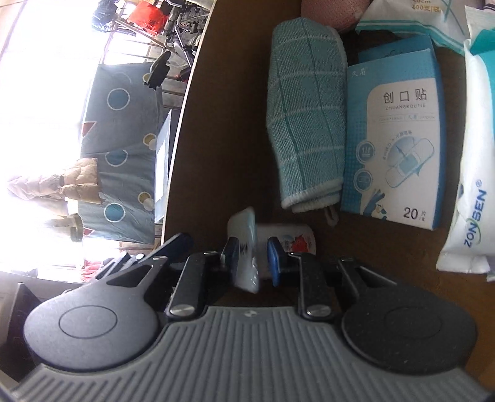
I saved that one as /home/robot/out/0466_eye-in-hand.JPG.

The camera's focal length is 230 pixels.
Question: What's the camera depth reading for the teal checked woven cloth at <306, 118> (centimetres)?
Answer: 16.1 centimetres

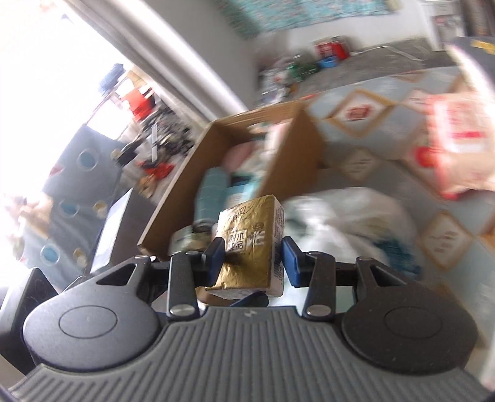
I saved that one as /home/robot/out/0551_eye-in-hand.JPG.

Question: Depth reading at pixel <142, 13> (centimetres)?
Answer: 119.4 centimetres

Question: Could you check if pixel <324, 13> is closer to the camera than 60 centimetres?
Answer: Nope

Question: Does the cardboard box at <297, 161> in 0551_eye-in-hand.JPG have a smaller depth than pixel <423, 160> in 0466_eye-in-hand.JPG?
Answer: Nope

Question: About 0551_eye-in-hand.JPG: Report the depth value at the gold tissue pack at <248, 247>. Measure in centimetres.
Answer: 13.4 centimetres

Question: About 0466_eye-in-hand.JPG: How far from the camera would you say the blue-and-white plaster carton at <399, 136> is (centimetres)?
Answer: 13.2 centimetres

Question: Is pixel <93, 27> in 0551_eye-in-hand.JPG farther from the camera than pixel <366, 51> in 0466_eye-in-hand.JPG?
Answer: Yep

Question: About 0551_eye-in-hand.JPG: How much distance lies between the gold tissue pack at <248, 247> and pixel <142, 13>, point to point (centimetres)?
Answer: 190.0 centimetres

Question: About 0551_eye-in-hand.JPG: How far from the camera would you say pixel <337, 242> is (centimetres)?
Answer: 24.0 centimetres

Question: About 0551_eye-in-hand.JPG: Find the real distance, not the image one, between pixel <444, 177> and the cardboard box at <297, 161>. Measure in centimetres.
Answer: 25.2 centimetres

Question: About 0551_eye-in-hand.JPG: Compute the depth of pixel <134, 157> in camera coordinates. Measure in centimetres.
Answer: 239.6 centimetres

